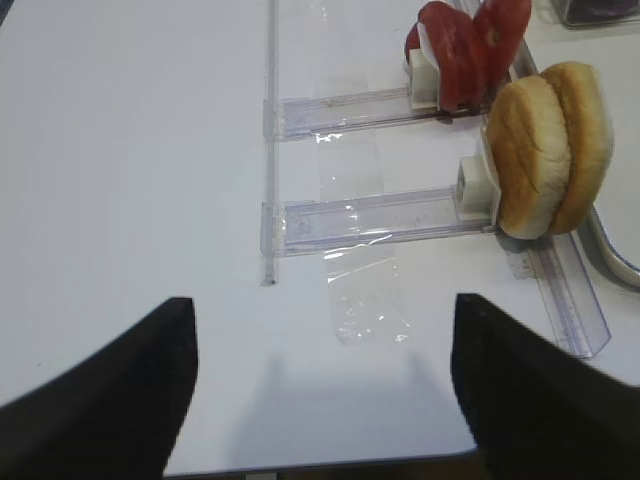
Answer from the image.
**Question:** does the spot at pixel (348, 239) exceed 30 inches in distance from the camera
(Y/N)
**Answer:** N.

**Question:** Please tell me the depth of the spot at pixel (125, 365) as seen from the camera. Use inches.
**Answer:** 3.3 inches.

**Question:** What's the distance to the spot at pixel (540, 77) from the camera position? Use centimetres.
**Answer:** 26.2 centimetres.

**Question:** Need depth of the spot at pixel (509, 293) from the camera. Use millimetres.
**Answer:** 289 millimetres.

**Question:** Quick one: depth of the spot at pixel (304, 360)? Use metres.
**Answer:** 0.283 metres.

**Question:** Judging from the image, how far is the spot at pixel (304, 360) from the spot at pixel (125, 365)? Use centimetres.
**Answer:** 20.9 centimetres.

